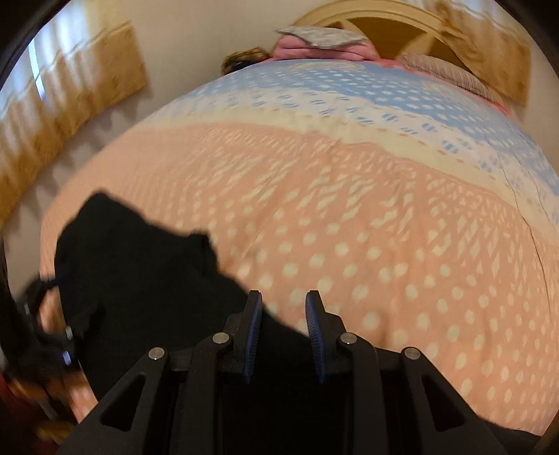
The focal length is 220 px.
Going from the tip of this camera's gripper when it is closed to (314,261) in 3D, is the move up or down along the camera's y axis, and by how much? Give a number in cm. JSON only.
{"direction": "up", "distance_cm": 2.2}

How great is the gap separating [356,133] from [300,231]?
0.21 metres

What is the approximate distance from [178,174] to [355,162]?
243 mm

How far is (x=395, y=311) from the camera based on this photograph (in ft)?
0.39

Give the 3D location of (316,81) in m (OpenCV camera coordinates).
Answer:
(0.102, -0.474, 0.506)

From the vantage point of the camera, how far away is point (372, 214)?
176 mm

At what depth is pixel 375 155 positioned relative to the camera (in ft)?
0.79

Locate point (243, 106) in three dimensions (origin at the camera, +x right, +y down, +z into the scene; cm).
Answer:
(-8.3, -29.4, 40.1)

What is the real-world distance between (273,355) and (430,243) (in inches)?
5.70

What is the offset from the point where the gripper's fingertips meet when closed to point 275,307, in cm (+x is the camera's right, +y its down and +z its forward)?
(-0.5, 0.7, 0.9)

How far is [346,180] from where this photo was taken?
213 mm

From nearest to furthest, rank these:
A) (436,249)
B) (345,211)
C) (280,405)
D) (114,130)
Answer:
(280,405), (436,249), (345,211), (114,130)

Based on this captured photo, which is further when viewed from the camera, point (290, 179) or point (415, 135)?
point (415, 135)

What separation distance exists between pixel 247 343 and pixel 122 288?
15.4 cm

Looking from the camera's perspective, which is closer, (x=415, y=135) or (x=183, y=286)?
(x=183, y=286)

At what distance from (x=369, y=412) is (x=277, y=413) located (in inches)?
2.90

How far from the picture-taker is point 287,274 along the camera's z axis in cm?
15.3

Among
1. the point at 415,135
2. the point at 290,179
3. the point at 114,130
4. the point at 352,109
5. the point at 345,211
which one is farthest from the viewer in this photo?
the point at 114,130

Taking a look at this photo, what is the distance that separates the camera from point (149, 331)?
0.419 feet

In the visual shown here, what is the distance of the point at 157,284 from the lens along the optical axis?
15.5cm

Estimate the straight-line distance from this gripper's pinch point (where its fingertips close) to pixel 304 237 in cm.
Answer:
6.1

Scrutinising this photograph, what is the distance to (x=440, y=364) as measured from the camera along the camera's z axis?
89mm

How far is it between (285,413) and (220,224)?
6.86 inches

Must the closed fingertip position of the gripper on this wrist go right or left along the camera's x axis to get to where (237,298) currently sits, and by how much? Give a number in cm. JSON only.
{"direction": "left", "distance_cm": 3.1}

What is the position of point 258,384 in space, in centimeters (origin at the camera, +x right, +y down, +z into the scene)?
(-1.3, 7.9, 10.0)

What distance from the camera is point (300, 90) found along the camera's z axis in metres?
0.43
